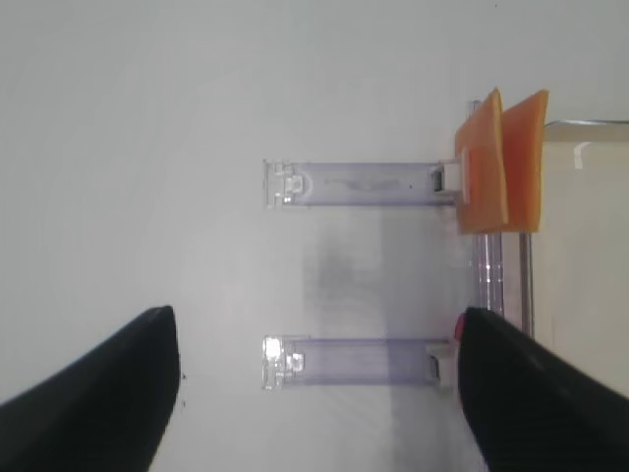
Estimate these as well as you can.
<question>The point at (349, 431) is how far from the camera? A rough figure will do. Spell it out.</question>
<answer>Thirty-seven centimetres</answer>
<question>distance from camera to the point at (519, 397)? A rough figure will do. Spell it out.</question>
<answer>Nine centimetres</answer>
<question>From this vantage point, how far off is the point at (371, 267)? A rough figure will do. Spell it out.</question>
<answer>Thirty-eight centimetres</answer>
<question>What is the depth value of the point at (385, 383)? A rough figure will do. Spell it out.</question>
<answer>Thirty-eight centimetres</answer>
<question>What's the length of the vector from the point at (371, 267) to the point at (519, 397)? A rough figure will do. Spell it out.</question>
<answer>Thirty centimetres</answer>
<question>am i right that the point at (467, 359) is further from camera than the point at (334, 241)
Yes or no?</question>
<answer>No</answer>
